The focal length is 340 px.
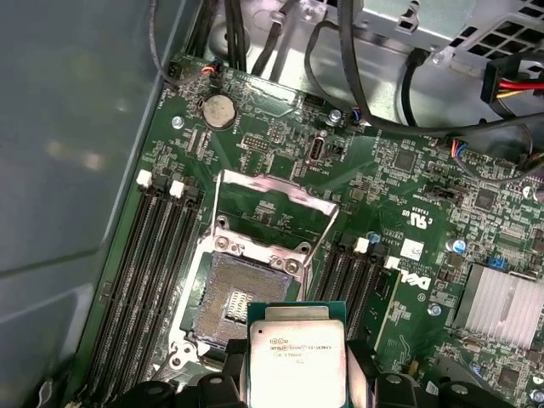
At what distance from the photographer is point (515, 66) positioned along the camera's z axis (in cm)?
17.7

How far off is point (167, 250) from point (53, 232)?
0.069 meters

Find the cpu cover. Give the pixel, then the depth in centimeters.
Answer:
[280, 186], 15.8 centimeters

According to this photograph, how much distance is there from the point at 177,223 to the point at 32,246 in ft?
0.271

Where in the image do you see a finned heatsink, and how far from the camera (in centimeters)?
(501, 305), 20.6 centimeters

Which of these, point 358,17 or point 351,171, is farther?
point 351,171

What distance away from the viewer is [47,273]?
15.9 centimetres

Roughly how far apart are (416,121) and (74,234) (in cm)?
22.1

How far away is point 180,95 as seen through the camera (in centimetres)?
21.5

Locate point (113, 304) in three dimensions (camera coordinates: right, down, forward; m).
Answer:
(-0.099, 0.060, 0.211)

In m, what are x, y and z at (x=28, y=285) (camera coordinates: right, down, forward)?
(-0.108, 0.034, 0.149)

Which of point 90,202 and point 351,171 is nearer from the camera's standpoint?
point 90,202

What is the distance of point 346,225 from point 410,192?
0.155 feet

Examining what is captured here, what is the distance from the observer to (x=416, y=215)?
0.217 m

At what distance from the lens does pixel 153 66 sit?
7.79 inches

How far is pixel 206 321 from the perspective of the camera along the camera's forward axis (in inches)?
8.38

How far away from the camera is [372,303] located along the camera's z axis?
205 mm

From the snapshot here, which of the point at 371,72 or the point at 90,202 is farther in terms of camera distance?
the point at 371,72

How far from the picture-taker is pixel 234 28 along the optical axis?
0.223 metres
